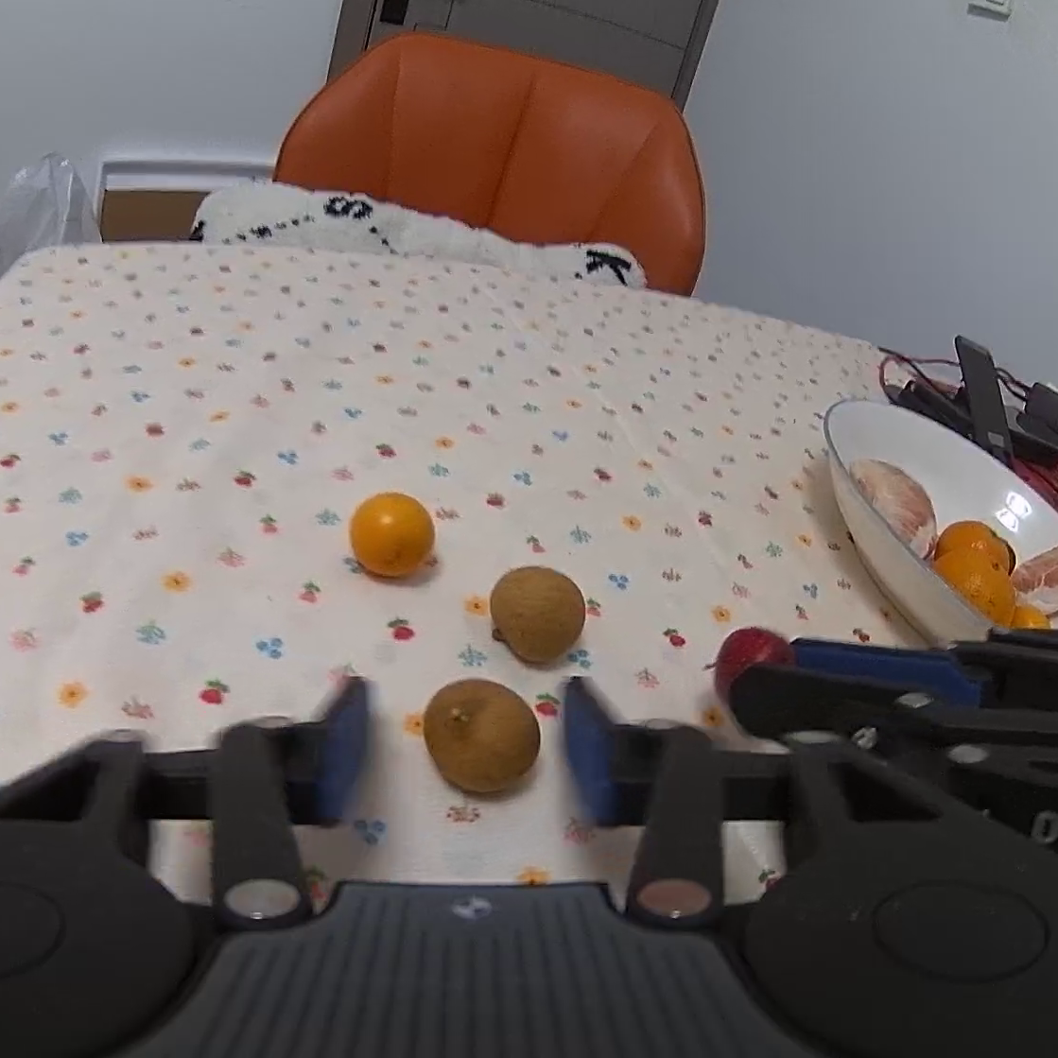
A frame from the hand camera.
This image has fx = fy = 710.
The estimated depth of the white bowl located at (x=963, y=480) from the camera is 33.7 centimeters.
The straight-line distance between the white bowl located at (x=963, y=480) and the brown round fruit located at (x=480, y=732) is 34.6 centimeters.
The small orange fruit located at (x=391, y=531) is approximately 2.5 centimeters in width.
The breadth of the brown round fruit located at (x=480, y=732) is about 2.6 centimeters.
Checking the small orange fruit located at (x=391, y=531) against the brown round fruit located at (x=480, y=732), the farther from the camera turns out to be the small orange fruit.
